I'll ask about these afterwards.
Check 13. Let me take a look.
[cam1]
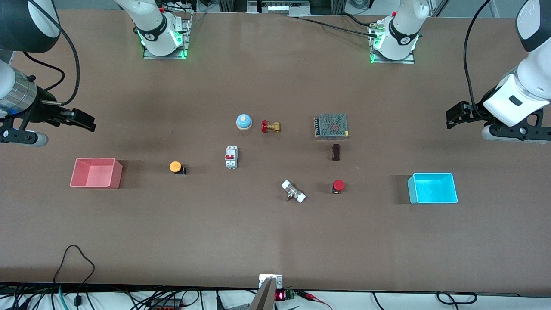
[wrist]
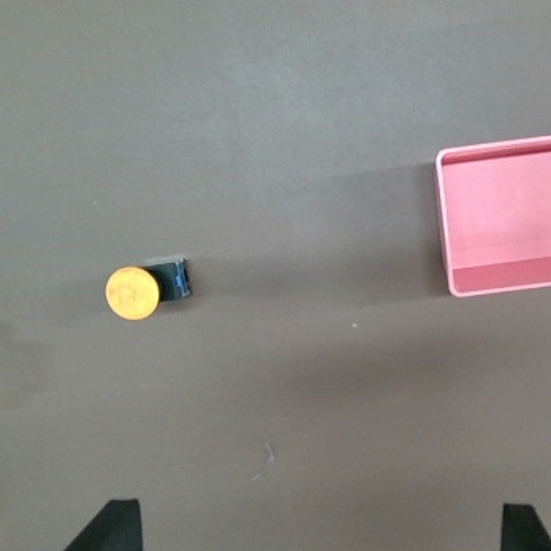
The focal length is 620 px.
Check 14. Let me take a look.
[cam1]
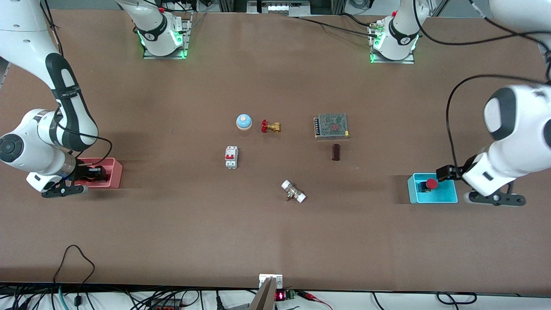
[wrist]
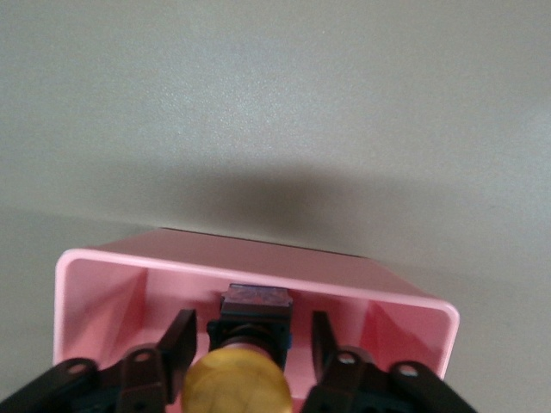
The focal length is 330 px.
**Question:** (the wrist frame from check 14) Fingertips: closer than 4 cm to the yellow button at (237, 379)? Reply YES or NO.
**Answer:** NO

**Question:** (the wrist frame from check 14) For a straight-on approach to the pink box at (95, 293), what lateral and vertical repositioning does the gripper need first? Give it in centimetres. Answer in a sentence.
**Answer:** You'd go 6.3 cm to the left and 2.8 cm up.

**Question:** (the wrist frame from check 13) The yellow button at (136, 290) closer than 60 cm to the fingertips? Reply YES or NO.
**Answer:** YES

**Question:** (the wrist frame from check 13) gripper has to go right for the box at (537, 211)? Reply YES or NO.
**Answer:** YES

